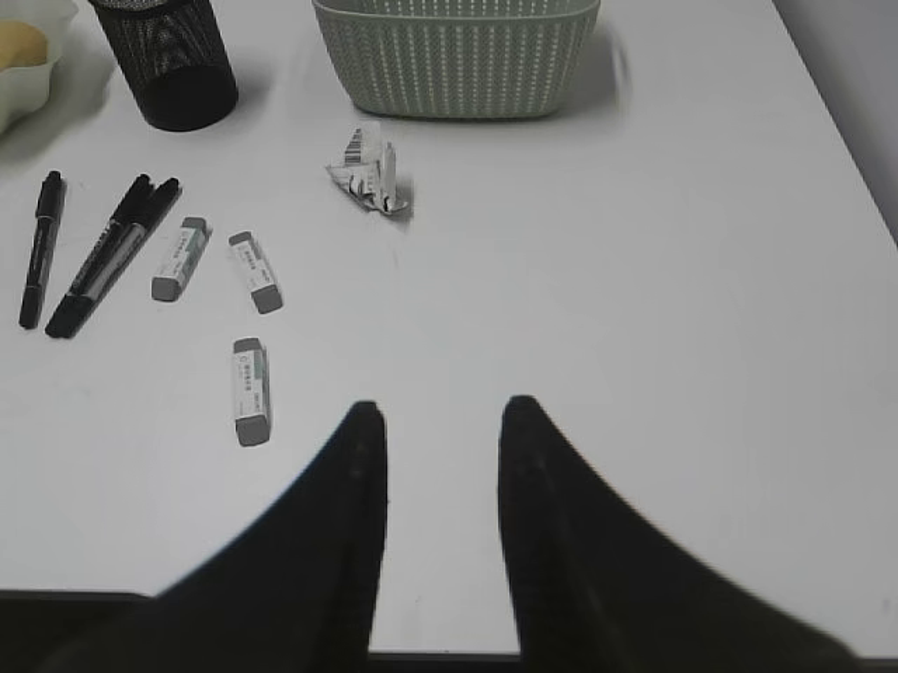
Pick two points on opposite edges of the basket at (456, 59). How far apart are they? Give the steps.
Real size ≈ 16.9 cm
Edge pixels: (331, 59), (577, 59)
Apparent size = 577 − 331 = 246 px
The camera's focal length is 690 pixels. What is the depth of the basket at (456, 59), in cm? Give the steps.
Depth = focal length × real size / apparent size = 690 × 16.9 / 246 = 47.4 cm
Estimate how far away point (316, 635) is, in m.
0.059
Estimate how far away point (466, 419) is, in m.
0.361
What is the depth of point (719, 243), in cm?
42.8
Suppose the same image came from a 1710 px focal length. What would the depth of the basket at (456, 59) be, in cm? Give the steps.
Depth = focal length × real size / apparent size = 1710 × 16.9 / 246 = 117.5 cm
